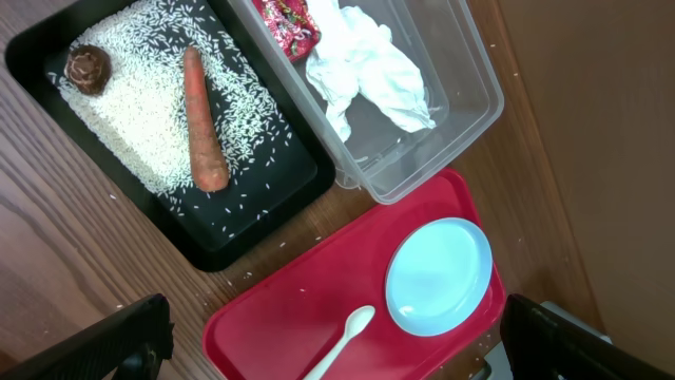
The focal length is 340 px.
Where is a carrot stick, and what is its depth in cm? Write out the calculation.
Position in the image: (209, 172)
Edge pixels: (183, 64), (214, 190)
Span in the image = √((214 − 183)² + (190 − 64)²) = 130 px
True span ≈ 12.8 cm
Distance = focal length × true span / span in the image = 340 × 12.8 / 130 = 33.5 cm
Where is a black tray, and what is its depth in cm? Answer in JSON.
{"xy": [301, 177], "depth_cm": 41.5}
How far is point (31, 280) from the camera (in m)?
0.34
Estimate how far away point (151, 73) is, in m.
0.34
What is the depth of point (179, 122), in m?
0.36
